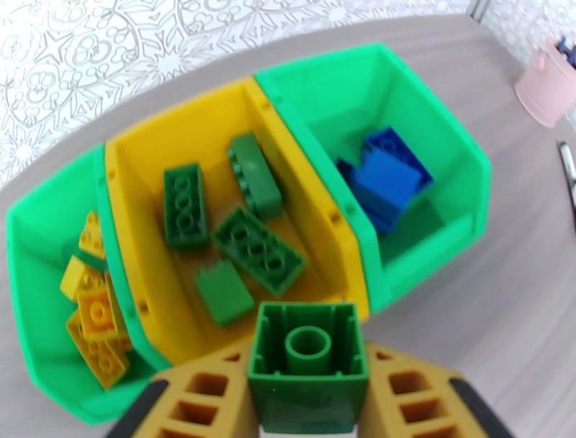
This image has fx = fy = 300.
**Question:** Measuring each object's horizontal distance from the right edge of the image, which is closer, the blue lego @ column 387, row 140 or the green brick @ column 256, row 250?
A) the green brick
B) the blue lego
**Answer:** B

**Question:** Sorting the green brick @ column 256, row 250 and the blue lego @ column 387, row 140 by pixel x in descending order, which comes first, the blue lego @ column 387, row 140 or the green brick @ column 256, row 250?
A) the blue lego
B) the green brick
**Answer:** A

